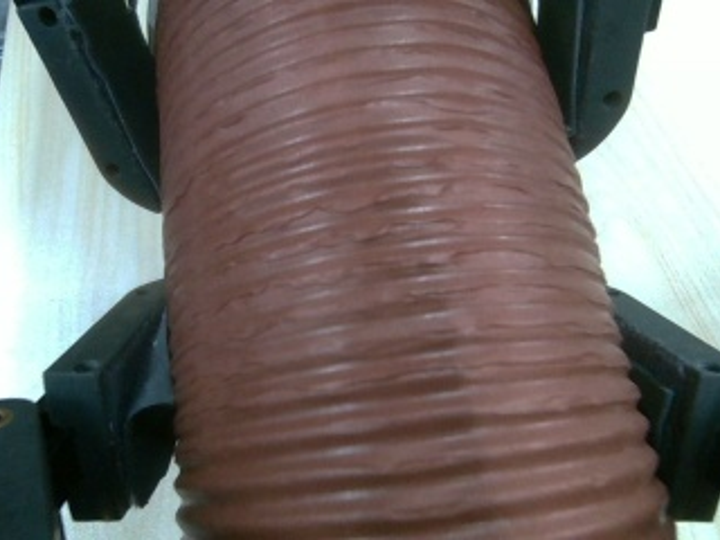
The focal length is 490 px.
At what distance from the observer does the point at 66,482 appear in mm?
63

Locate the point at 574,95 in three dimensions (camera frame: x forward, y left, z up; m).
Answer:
(0.078, -0.033, 0.027)

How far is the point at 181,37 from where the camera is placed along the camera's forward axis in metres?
0.074

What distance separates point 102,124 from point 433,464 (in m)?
0.081

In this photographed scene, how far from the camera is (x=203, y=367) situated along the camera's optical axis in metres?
0.064

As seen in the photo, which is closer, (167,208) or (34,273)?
(167,208)

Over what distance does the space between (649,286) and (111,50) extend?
0.190 metres

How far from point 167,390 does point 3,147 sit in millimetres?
208

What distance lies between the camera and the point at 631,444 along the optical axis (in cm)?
6.4

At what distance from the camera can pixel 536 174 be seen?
0.068 meters

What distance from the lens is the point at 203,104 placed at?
0.068m

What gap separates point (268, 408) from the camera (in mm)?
57

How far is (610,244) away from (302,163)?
0.562ft

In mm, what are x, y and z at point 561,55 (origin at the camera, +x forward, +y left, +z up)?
(75, -30, 32)

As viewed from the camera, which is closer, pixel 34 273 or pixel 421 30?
pixel 421 30

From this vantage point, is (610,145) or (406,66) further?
(610,145)

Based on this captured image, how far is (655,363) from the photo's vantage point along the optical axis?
7.4 cm

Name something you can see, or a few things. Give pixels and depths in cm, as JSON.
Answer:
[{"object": "cup", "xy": [379, 158], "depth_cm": 6.0}]
